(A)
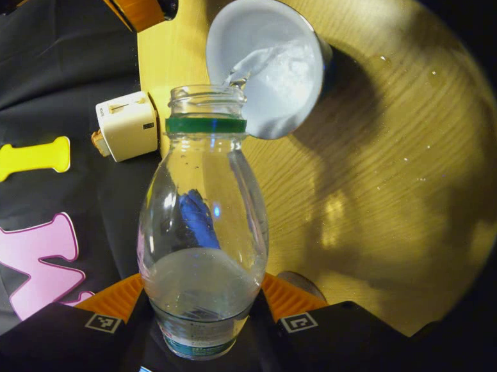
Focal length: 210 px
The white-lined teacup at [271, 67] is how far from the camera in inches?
4 in
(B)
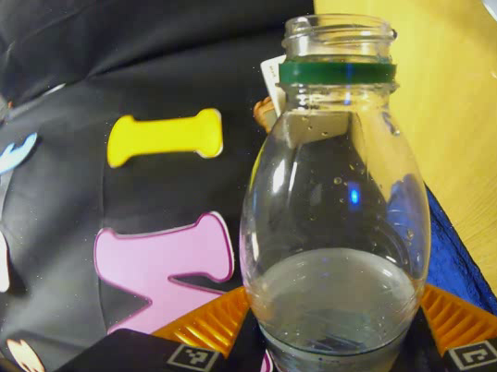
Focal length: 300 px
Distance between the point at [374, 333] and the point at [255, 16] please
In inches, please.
30 in
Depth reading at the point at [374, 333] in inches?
3 in
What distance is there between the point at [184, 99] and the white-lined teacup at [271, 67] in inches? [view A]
2 in
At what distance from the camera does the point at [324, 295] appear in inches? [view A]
7 in
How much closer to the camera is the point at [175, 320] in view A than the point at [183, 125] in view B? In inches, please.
23 in
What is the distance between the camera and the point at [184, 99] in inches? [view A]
3 in
